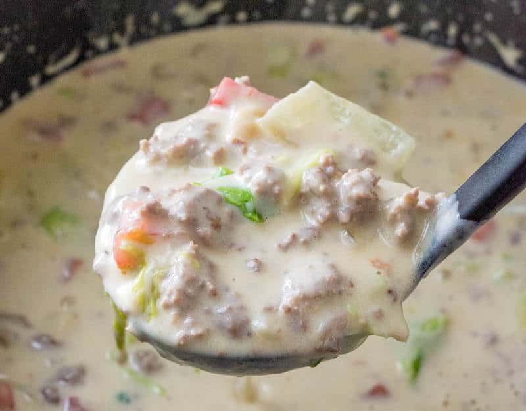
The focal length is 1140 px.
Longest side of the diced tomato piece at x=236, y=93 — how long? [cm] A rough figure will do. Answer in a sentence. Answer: Tip to tip, the diced tomato piece at x=236, y=93 measures about 2 centimeters.
